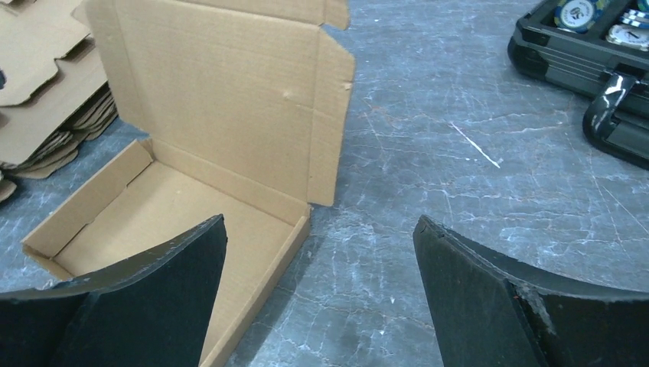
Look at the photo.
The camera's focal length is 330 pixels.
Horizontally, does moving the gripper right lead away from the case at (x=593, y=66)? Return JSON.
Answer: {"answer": false}
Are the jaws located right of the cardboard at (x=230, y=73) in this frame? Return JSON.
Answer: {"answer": true}
